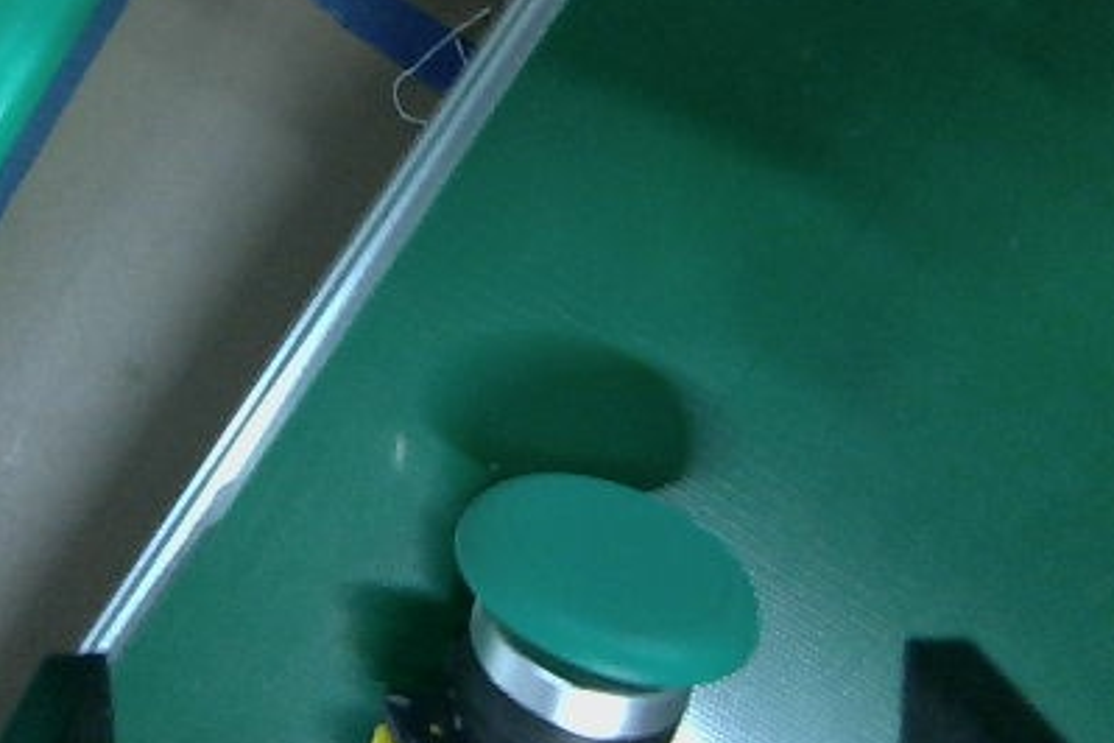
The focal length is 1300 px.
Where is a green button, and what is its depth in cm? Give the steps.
Location: (584, 568)
Opposite edges: (458, 533), (755, 632)
Span in pixels = sqrt((755 - 458)^2 + (632 - 533)^2) = 313 px
True span: about 4.1 cm
Distance = focal length * true span / span in pixels = 1300 * 4.1 / 313 = 17.0 cm
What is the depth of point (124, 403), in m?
0.245
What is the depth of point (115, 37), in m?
0.229
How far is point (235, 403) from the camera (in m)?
0.246
